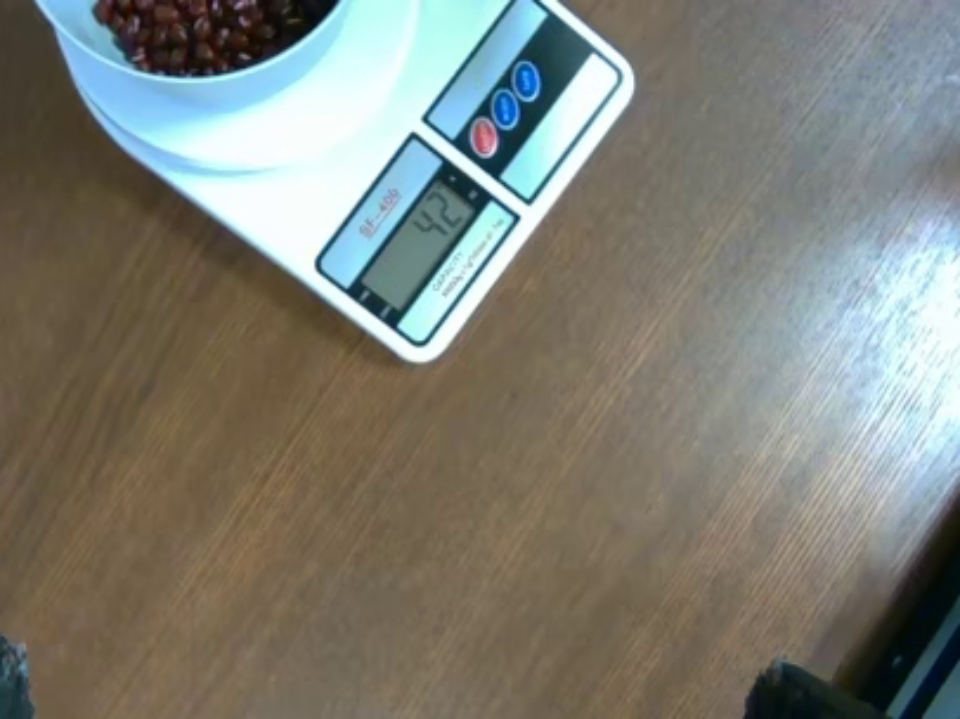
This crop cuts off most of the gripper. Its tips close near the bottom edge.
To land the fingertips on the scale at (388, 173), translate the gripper 0.4 centimeters left, 2.8 centimeters up and 24.9 centimeters forward.
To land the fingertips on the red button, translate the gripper 3.4 centimeters right, 4.3 centimeters up and 26.1 centimeters forward.
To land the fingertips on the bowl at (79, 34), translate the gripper 10.7 centimeters left, 7.8 centimeters up and 21.5 centimeters forward.
